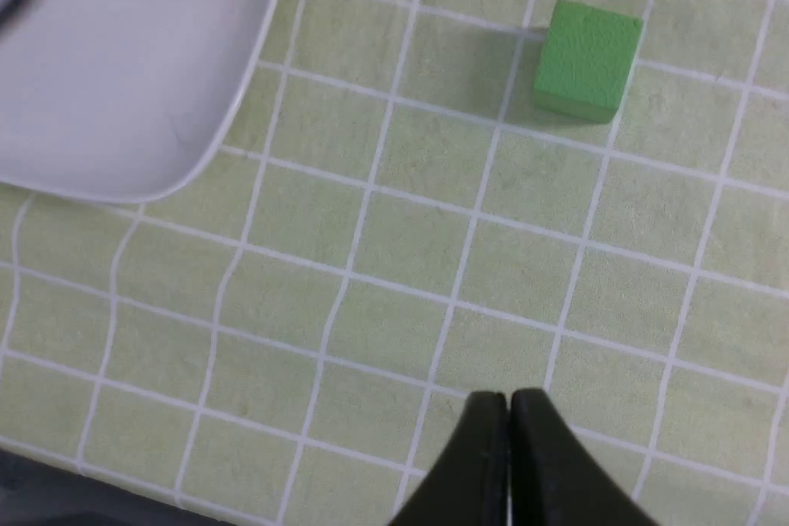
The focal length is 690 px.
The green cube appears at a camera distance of 10.5 in.
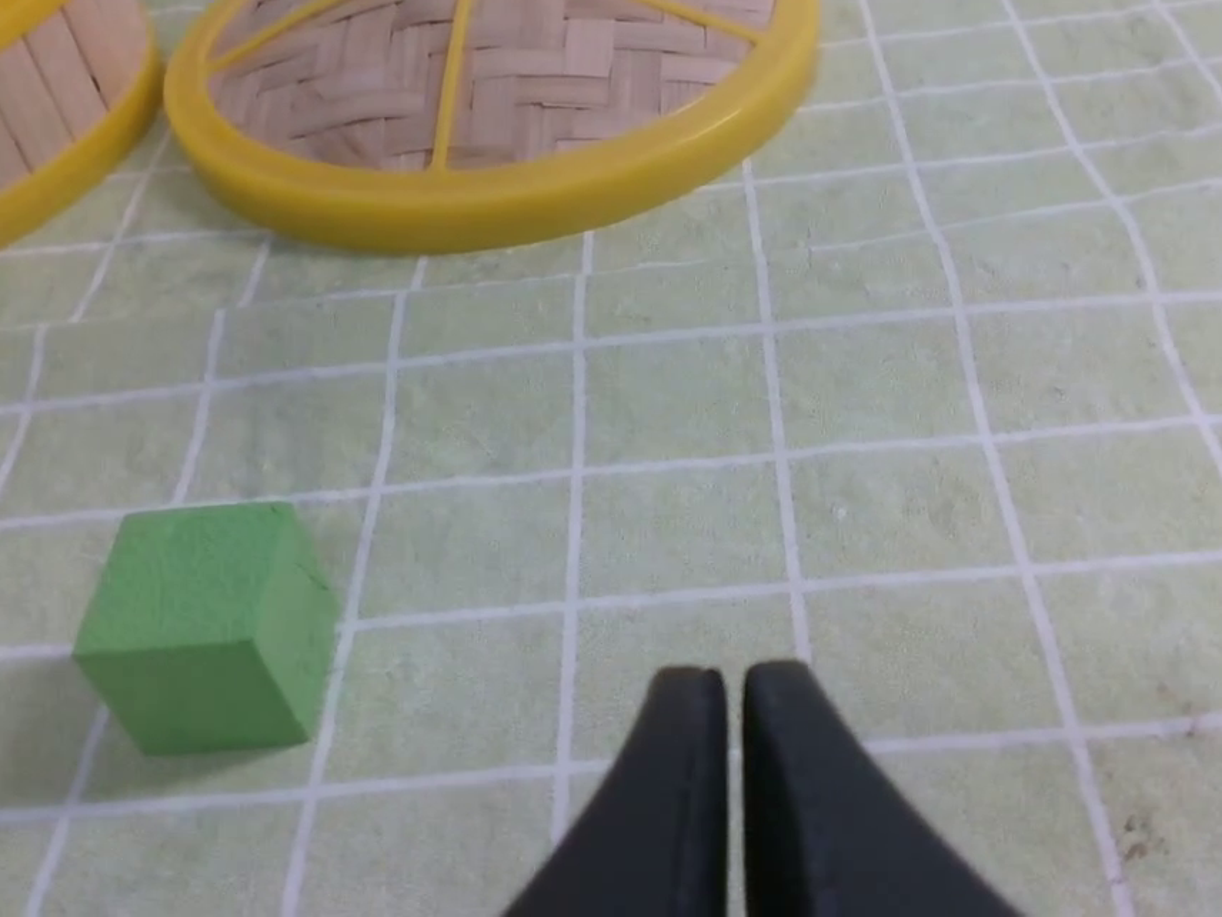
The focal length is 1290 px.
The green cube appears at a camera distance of 9.4 in.
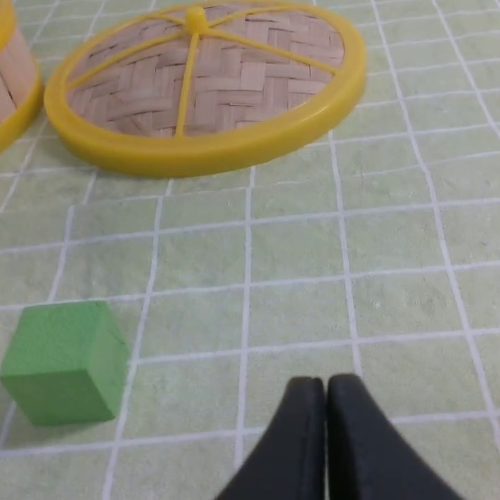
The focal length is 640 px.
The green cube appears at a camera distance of 9.4 in.
